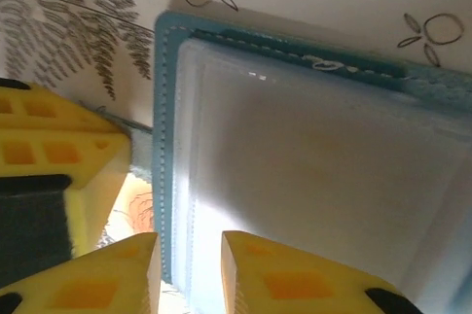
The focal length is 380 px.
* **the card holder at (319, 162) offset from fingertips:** Right: 2.7 centimeters, up: 2.6 centimeters and back: 0.1 centimeters
